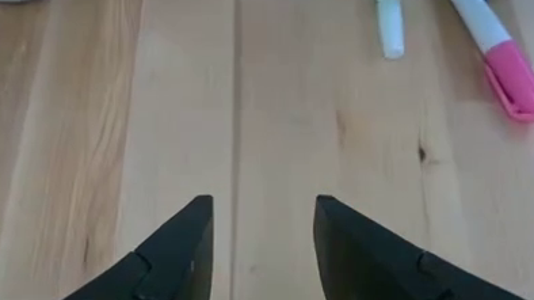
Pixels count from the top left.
From the tips of the fingers, how far forward along the approach axis is the pink-capped marker located at (514, 82)?
[1] 17.6 cm
[2] 5.7 cm
[3] 8.3 cm
[4] 12.1 cm
Answer: 3
left/right + up/down from the tool axis to the pink-capped marker located at (514, 82)
[1] right: 10.9 cm, then up: 1.7 cm
[2] left: 10.9 cm, then up: 1.7 cm
Answer: 1
